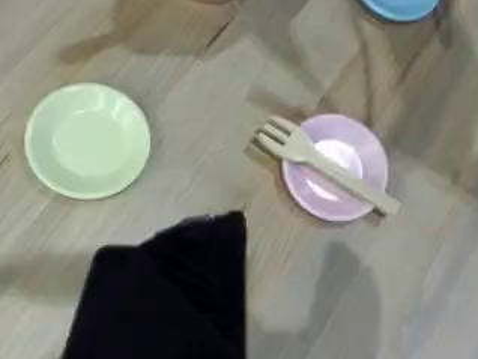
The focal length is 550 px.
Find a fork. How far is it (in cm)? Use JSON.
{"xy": [284, 140], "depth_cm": 38.0}
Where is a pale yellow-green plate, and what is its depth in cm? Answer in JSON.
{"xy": [87, 131], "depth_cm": 36.6}
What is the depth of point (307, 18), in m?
0.426
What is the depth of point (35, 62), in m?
0.374
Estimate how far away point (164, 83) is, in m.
0.390
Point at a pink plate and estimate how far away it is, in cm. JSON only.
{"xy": [344, 140], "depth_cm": 40.0}
